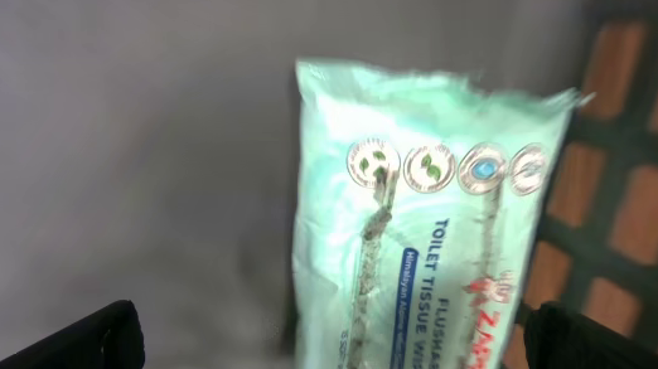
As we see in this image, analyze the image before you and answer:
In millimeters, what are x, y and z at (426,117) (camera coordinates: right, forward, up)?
(27, 113, 19)

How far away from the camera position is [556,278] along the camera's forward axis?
133mm

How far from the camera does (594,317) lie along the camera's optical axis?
0.392 ft

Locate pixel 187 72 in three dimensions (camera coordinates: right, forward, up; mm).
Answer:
(-41, 119, 33)

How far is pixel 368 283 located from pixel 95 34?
10.5 cm

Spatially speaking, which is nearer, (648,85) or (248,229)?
(648,85)

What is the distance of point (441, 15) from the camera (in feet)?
0.413

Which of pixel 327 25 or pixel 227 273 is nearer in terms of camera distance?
pixel 327 25

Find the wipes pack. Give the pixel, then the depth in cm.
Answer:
[421,228], 12.3 cm

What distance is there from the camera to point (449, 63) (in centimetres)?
13.1

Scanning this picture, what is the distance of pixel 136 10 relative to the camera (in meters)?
0.111

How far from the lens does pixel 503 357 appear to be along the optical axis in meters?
0.153

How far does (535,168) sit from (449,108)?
0.111 feet

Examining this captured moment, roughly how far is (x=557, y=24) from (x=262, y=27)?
0.092 m

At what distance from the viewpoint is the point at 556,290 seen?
0.133 metres

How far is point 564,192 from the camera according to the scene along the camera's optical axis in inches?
5.10

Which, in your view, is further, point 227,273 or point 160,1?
point 227,273
